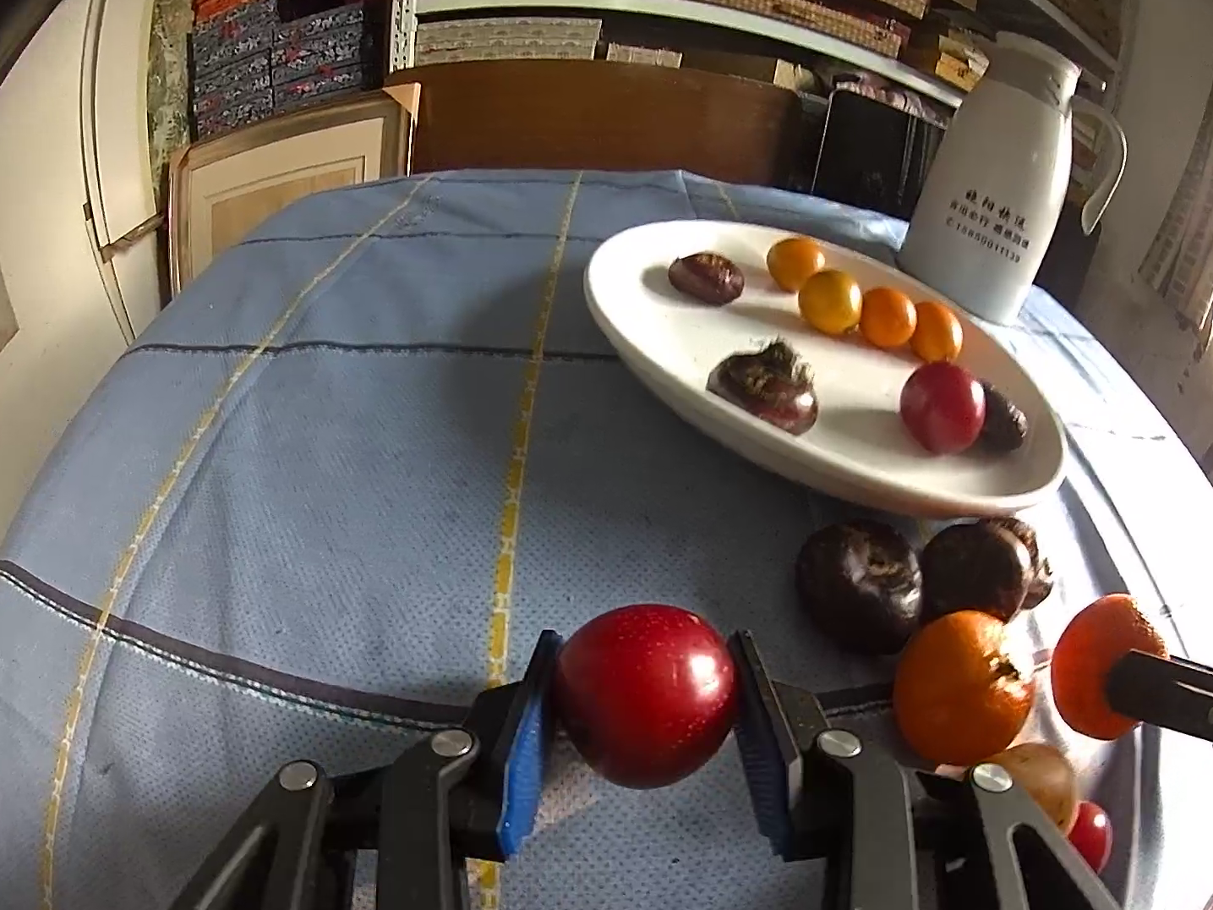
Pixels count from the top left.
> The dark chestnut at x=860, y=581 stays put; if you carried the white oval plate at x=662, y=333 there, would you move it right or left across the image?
Right
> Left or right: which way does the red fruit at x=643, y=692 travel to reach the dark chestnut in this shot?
Right
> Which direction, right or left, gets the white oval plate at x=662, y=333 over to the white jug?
Right
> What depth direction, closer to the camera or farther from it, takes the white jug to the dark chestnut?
Closer
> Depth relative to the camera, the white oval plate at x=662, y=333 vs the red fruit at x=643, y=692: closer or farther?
Farther
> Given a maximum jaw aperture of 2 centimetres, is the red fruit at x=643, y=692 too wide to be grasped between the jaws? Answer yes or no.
Yes
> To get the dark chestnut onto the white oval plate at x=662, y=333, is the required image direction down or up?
Up
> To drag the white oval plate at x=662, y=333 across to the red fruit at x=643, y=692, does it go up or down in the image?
Down
